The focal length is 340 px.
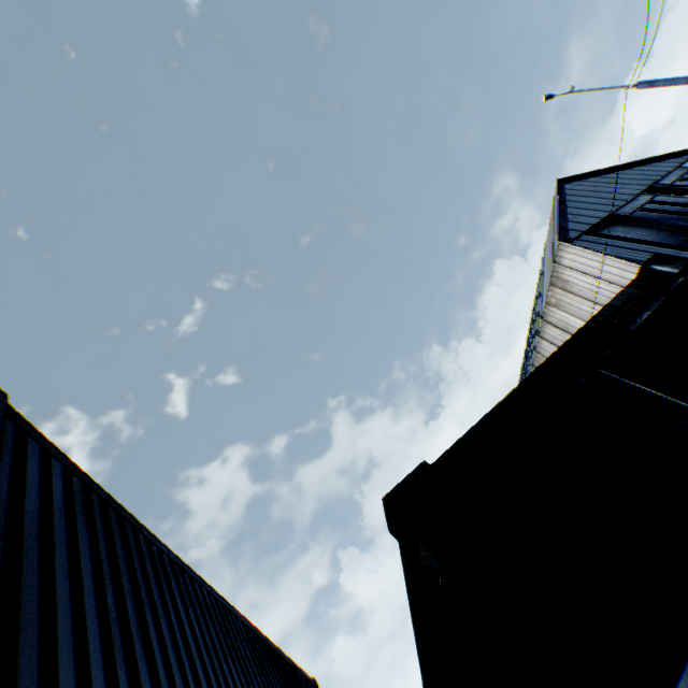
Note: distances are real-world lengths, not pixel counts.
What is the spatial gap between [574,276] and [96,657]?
24880 mm

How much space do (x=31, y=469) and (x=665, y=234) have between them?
96.6ft

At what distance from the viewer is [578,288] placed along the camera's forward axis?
20766mm

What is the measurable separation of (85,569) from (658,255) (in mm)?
4760

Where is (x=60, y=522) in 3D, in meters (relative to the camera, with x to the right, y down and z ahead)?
(-2.20, 1.39, 2.68)

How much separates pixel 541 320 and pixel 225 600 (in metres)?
25.0

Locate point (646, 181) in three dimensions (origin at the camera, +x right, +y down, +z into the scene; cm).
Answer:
(2353, -1266, 2675)

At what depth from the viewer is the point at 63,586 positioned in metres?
2.29

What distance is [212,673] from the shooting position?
12.1 ft

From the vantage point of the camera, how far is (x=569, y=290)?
21.4 m

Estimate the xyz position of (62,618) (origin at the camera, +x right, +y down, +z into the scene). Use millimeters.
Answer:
(-1729, 1689, 2115)

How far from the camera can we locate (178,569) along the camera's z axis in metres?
4.61

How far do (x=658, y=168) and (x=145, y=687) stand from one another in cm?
4153

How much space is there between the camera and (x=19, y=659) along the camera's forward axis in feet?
5.55

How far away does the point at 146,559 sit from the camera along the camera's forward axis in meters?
3.81

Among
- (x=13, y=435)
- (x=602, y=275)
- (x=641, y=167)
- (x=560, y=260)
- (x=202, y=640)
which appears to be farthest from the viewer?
(x=641, y=167)

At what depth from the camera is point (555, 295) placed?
22.5m

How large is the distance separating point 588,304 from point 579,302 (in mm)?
530

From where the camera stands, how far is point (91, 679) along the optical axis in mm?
2053

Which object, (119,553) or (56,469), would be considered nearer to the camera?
(56,469)

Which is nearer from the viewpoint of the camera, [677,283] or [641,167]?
[677,283]

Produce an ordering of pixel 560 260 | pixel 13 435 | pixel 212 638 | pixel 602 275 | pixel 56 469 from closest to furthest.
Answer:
pixel 13 435, pixel 56 469, pixel 212 638, pixel 602 275, pixel 560 260

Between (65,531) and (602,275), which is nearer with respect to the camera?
(65,531)
